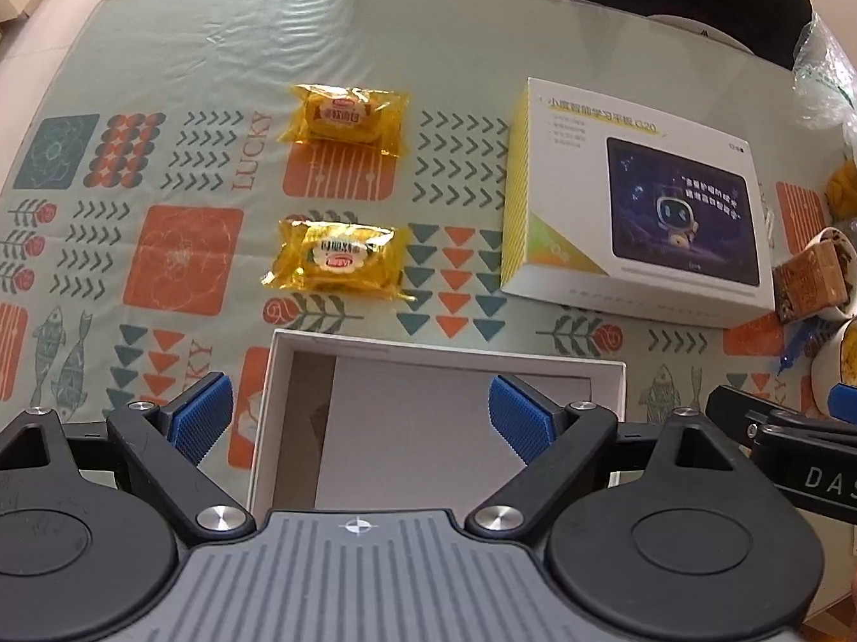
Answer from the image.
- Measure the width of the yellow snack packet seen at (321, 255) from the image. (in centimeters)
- roughly 5.4 cm
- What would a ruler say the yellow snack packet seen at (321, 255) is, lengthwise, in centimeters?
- About 9.6 cm.
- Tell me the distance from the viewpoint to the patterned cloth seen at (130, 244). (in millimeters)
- Somewhere near 413 mm.
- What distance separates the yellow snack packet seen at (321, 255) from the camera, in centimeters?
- Somewhere near 35.8 cm.
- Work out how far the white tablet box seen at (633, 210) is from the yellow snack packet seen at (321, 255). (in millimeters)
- I get 246 mm.
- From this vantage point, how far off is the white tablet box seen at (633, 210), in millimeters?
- That's 326 mm.
